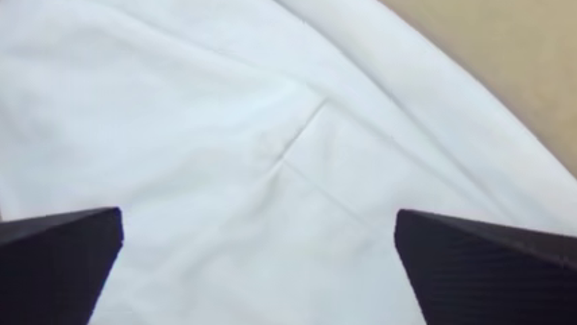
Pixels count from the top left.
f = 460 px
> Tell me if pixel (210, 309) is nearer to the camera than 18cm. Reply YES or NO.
NO
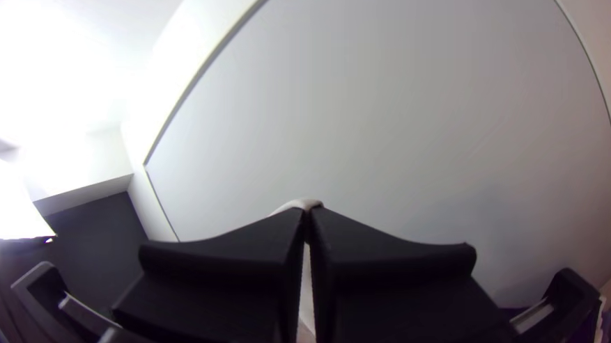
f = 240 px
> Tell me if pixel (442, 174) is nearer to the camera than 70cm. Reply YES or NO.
YES
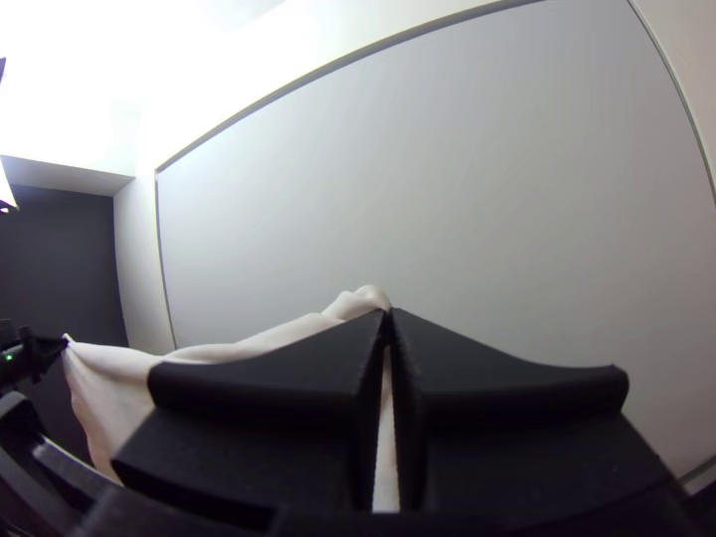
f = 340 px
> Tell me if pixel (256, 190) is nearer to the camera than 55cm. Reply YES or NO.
NO
